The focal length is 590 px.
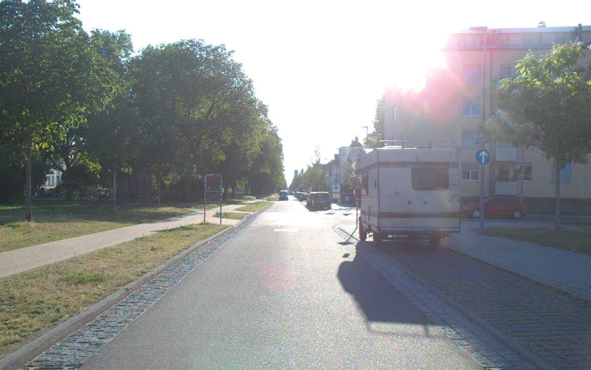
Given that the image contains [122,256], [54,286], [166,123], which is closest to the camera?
[54,286]

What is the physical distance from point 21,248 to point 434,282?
9.70 meters

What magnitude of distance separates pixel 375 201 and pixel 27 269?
8.69 metres

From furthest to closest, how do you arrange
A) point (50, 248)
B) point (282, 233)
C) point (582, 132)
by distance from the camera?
point (282, 233) > point (582, 132) > point (50, 248)

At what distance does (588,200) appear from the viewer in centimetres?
4309

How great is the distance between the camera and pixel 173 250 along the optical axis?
14.7 m

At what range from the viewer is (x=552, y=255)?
44.7 feet

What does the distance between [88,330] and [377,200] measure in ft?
32.4

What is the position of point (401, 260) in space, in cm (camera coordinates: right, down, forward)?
(248, 168, 1376)

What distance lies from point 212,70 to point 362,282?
38.1m

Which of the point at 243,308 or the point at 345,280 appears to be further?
the point at 345,280

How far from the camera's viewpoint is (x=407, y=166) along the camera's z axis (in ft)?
50.1

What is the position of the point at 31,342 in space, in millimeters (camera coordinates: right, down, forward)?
(-2665, 1512, 6025)

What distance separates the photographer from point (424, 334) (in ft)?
21.9

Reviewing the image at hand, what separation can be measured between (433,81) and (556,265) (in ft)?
139

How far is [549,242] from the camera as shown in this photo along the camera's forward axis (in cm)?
1615

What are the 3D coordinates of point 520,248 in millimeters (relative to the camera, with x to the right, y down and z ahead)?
(5890, 1576, 15272)

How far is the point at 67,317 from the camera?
715 centimetres

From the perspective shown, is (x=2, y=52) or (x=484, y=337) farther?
(x=2, y=52)

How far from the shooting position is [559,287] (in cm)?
942

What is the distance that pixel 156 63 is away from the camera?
45.2 meters

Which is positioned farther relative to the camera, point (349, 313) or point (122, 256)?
point (122, 256)

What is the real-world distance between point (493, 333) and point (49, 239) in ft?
43.3
